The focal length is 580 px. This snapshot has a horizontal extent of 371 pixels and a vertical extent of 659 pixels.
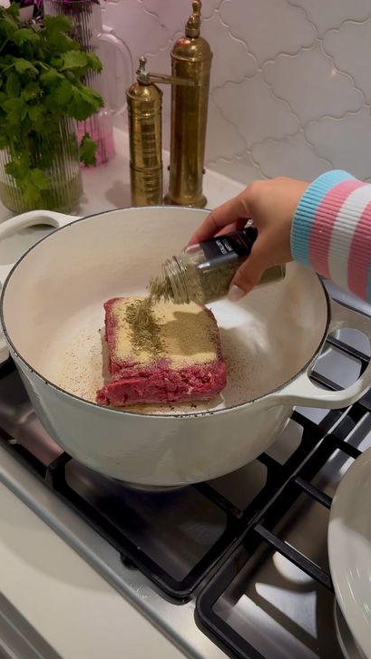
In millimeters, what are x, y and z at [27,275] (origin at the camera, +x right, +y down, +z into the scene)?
(-165, -57, 608)

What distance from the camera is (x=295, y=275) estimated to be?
2.06 feet

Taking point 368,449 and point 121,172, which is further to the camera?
point 121,172

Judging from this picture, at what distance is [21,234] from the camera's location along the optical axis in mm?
850

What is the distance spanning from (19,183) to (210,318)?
0.31 meters

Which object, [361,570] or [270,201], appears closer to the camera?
[361,570]

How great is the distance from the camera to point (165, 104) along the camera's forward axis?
36.7 inches

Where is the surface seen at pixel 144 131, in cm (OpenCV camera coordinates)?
(-5, -26, 77)

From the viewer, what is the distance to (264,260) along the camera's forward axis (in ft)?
1.77

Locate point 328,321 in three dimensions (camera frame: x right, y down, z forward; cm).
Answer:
(13, -1, 52)

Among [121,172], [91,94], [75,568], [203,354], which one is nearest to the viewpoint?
[75,568]

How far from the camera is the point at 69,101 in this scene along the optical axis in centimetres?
71

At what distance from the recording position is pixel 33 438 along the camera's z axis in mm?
603

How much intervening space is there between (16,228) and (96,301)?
0.52 feet

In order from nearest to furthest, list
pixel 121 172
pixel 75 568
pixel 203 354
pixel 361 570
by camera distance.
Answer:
pixel 361 570
pixel 75 568
pixel 203 354
pixel 121 172

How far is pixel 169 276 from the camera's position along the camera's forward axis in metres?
0.59

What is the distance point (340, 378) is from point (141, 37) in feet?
2.00

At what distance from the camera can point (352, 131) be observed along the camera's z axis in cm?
76

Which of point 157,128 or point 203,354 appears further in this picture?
point 157,128

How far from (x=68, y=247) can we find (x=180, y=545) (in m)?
0.35

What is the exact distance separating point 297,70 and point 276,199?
0.32 meters

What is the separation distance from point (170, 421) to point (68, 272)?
329mm

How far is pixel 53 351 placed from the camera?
677 mm
